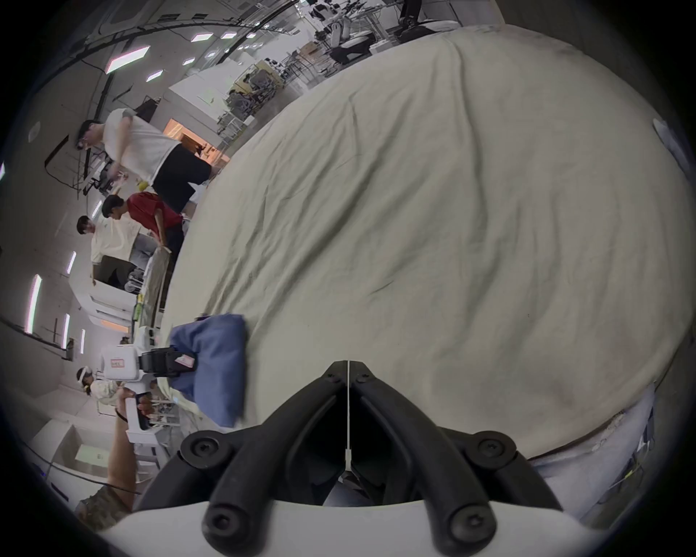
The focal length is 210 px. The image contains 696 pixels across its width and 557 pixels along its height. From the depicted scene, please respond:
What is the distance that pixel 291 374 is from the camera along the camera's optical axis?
0.684ft

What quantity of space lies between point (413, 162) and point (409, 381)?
0.230 meters

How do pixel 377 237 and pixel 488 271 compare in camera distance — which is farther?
pixel 377 237

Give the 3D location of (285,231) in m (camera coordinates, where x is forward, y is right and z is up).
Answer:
(0.292, -0.092, 0.071)

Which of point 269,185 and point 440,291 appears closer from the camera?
point 440,291

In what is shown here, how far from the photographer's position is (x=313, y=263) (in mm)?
241

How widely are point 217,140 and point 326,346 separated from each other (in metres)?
7.684

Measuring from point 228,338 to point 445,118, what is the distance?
0.431 m

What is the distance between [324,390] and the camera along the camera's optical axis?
0.078 m

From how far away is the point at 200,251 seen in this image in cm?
55.1

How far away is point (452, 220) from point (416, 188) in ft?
0.187

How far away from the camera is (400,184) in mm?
210

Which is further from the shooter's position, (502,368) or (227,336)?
(227,336)

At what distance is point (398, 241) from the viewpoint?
0.625 feet

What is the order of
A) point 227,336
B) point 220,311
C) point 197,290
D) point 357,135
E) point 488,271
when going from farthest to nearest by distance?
point 197,290
point 220,311
point 357,135
point 227,336
point 488,271

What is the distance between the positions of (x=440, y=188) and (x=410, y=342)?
0.492ft

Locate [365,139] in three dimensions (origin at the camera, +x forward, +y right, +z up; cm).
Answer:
(27.2, 2.8, 21.6)

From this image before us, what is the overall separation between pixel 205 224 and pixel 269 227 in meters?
0.531

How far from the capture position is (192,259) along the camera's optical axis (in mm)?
601

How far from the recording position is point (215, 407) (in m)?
0.218

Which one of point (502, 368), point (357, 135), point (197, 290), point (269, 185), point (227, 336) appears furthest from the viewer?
point (197, 290)

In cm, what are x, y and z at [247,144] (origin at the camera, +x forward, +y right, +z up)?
(78.8, -48.7, 65.1)

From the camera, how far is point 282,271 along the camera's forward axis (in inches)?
10.49
